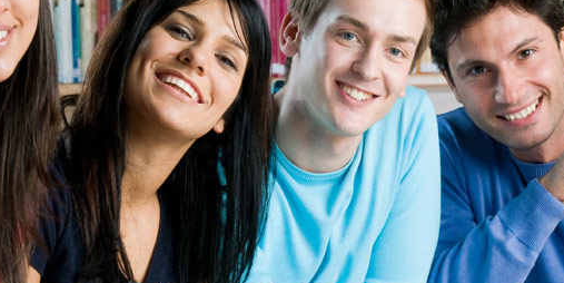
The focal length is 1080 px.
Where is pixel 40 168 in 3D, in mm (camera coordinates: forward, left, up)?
(1488, 337, -39)

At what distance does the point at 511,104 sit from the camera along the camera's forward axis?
196 centimetres

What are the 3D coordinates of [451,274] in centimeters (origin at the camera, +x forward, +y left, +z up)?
(194, -29, -23)

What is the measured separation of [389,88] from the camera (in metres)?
1.78

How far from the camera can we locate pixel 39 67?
1.48 m

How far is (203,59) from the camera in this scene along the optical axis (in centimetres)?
164

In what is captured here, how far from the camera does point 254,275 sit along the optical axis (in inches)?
68.5

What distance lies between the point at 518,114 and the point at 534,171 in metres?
0.15

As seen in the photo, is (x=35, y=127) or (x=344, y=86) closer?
(x=35, y=127)

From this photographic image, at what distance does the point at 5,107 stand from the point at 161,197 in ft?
1.18

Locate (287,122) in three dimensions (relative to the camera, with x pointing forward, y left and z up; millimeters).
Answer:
(1867, -9, 34)

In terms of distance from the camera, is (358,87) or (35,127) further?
(358,87)

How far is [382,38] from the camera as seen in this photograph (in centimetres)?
179

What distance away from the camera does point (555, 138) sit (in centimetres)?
209

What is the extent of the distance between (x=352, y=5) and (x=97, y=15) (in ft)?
5.09

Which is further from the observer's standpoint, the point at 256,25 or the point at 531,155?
the point at 531,155

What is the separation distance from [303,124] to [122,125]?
0.33 m

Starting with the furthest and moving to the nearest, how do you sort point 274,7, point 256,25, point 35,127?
point 274,7 → point 256,25 → point 35,127

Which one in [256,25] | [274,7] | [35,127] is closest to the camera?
[35,127]

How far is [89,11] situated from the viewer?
10.5 ft

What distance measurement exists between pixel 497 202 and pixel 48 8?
0.98m

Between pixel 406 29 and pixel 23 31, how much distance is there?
678 millimetres

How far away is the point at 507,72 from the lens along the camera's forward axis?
199cm
